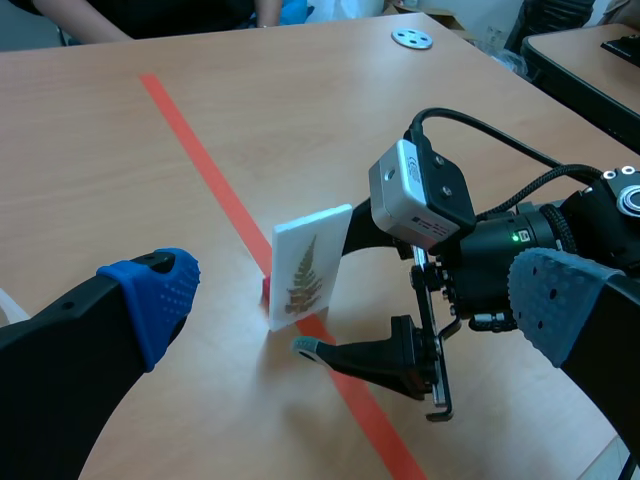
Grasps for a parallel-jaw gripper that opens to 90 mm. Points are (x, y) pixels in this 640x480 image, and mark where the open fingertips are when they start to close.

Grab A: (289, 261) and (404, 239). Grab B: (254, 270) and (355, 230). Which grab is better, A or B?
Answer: B

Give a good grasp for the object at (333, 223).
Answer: [[245, 267], [363, 234]]

